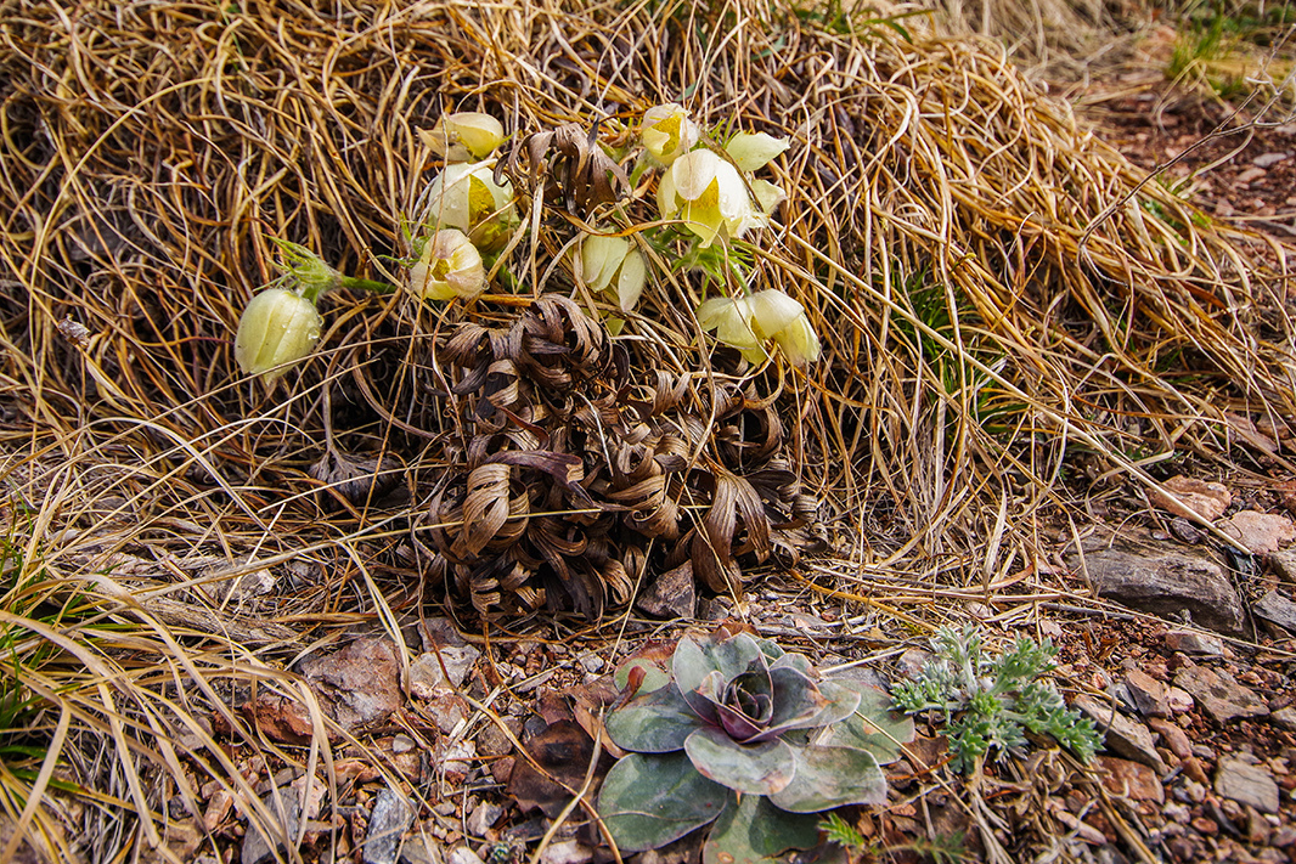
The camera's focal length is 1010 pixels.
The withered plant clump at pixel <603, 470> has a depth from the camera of 40.9 centimetres.
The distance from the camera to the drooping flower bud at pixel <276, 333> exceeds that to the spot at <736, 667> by 7.3 centimetres.
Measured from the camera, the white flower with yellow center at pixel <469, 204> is 42.5 centimetres away.
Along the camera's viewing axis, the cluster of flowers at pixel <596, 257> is 42.1 centimetres out.
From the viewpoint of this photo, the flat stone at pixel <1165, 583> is 42.0 centimetres away.
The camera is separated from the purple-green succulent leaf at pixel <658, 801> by 34.4 centimetres.
